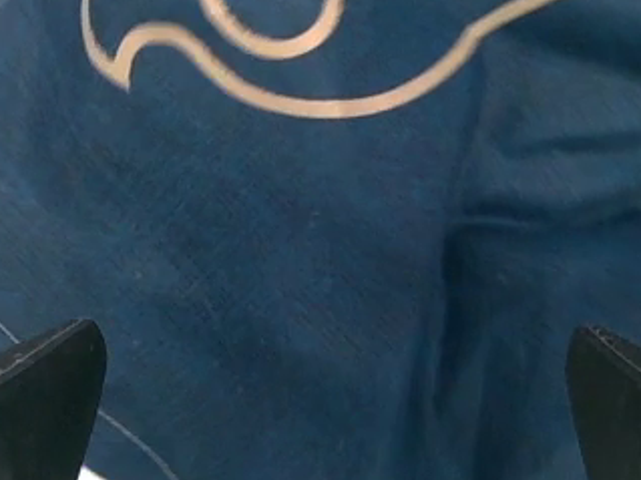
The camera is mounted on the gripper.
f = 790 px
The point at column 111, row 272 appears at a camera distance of 236 millimetres.
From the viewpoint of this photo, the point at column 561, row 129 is 237 millimetres away.
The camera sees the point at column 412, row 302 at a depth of 249 millimetres.
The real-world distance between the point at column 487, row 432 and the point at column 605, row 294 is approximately 60 millimetres.
